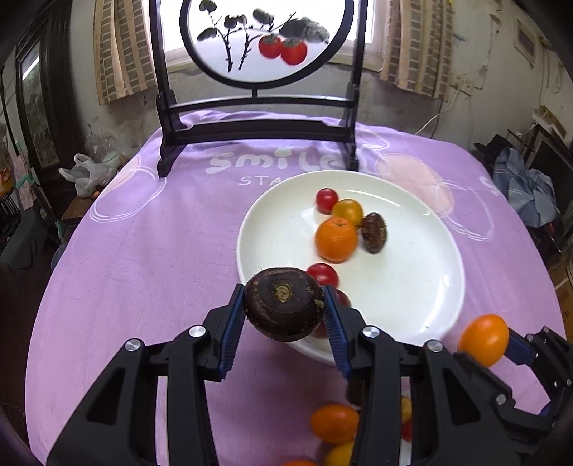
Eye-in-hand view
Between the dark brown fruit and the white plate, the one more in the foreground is the dark brown fruit.
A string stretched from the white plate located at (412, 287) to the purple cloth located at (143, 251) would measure 32 centimetres.
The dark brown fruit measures 4 centimetres across.
